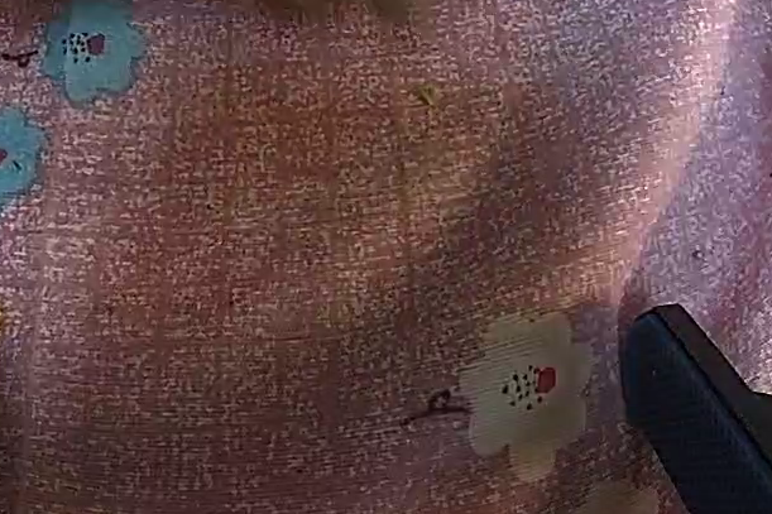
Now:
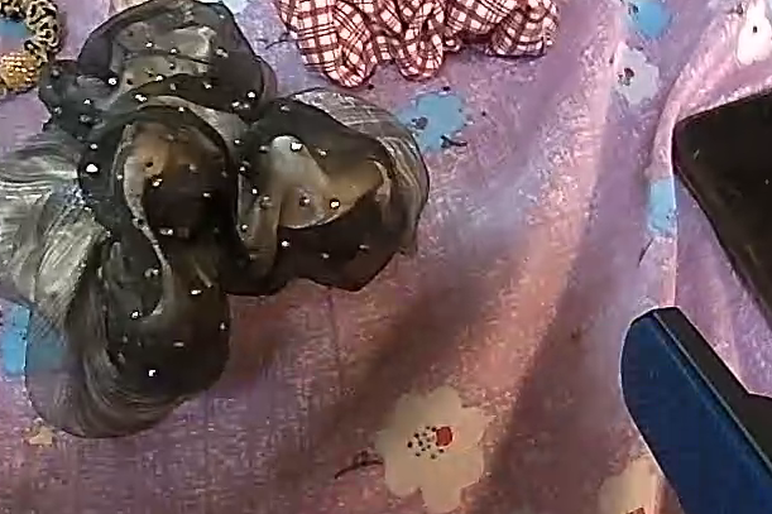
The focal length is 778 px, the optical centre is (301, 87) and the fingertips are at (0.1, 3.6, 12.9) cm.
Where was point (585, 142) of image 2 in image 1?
[723, 11]
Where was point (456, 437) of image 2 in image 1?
[560, 382]
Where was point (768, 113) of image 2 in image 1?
out of view
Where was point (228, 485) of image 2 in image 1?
[246, 417]
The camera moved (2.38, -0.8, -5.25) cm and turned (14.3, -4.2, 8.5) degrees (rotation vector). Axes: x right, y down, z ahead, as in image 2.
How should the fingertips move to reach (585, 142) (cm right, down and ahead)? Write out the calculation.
Match in image 1: (723, 11)
Lens distortion: too large to triangulate
Depth by eye ≈ 18.7 cm
Right of the camera ≈ 7.2 cm
Down from the camera ≈ 1.4 cm
Offset = (right, down, depth) - fingertips = (7.2, 1.4, 18.7) - (0.1, 3.6, 12.9) = (7.1, -2.2, 5.8) cm
Would the fingertips close on that exact spot? no
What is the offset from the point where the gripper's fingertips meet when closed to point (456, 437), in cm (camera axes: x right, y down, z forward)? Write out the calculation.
Match in image 1: (560, 382)
Lens distortion: large, but it mostly cancels out here
Without the rotation = (560, 382) rotated by (-14.3, 4.2, -8.5) degrees = (730, 590)
Parallax in x = 730 - 456 = 274 px
Pixels from centre = 730 - 301 = 429 px
Depth = (focal length * move right - pixels from centre * move ahead) / parallax = (778 * 2.38 - 429 * (-5.25)) / 274 = (1851.64 - (-2252.25)) / 274 = 4103.89 / 274 = 15.0 cm
Right of the camera ≈ 3.3 cm
Down from the camera ≈ 7.4 cm
Offset = (right, down, depth) - fingertips = (3.3, 7.4, 15.0) - (0.1, 3.6, 12.9) = (3.2, 3.8, 2.1) cm
Would the fingertips close on that exact spot? no
